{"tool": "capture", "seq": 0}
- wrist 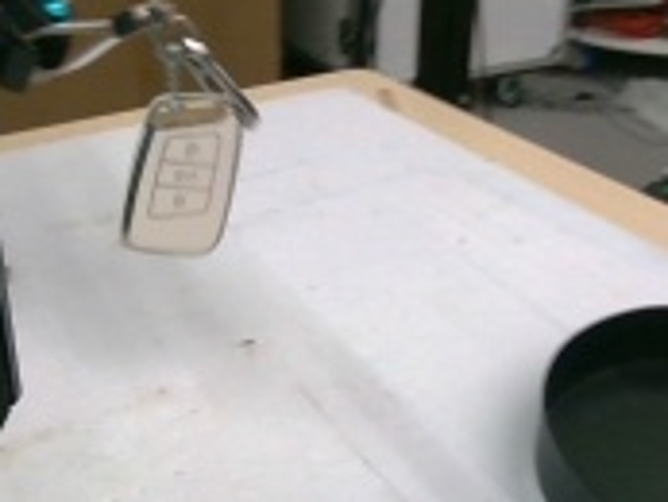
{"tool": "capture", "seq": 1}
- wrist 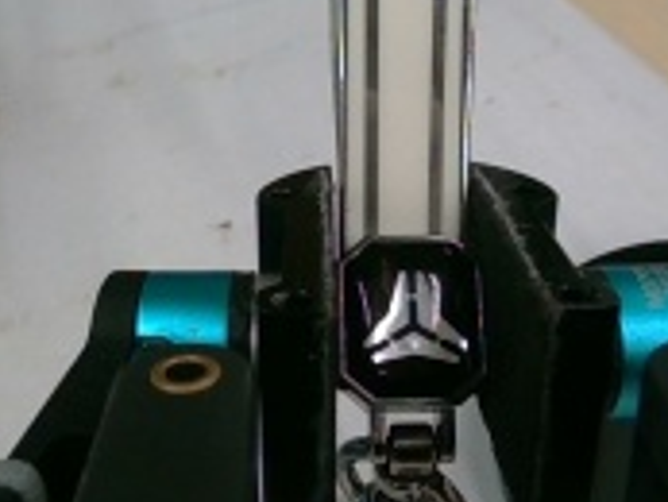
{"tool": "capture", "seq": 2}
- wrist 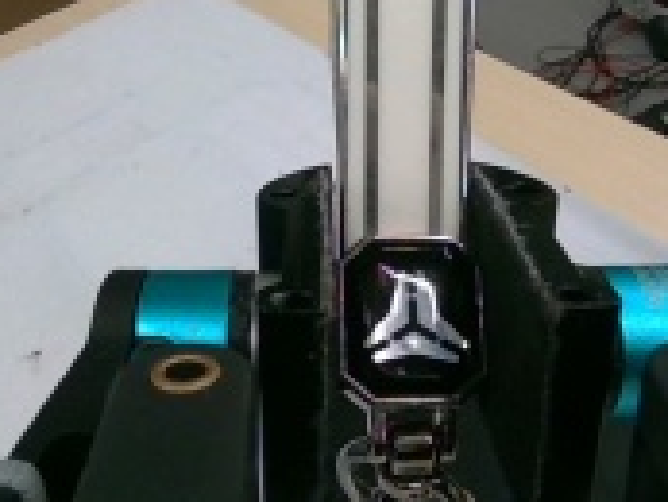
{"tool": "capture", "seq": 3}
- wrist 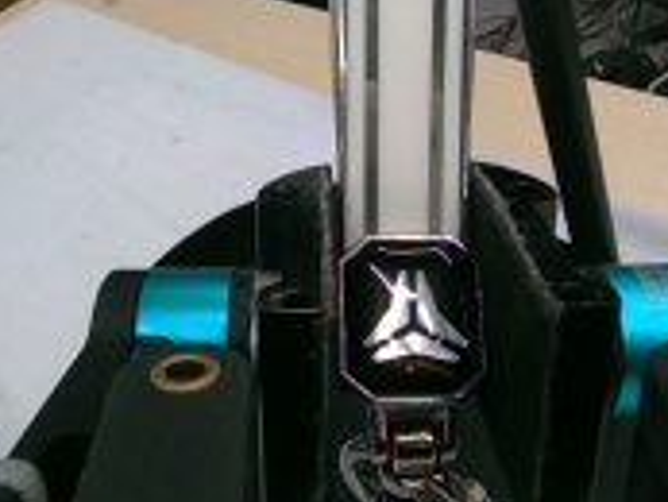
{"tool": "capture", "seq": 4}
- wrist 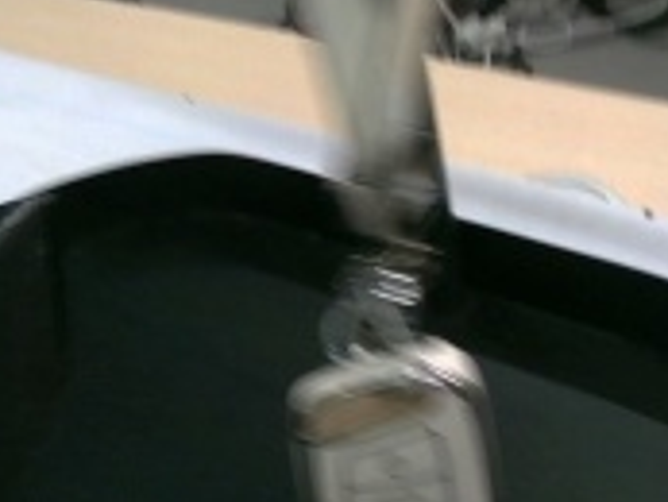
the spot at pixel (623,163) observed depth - 12.7in
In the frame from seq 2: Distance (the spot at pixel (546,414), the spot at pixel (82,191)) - 17.0in
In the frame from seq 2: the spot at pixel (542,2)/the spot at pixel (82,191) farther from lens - the spot at pixel (542,2)
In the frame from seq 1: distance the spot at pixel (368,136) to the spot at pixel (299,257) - 0.6in
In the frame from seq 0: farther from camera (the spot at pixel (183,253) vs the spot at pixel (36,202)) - the spot at pixel (36,202)
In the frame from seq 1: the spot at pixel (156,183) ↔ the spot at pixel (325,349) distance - 13.0in
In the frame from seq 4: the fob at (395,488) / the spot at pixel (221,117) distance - 8.5in
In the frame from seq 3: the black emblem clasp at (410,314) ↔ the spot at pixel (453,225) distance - 0.5in
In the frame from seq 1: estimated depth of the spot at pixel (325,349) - 3.1in
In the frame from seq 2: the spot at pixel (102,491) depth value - 2.2in
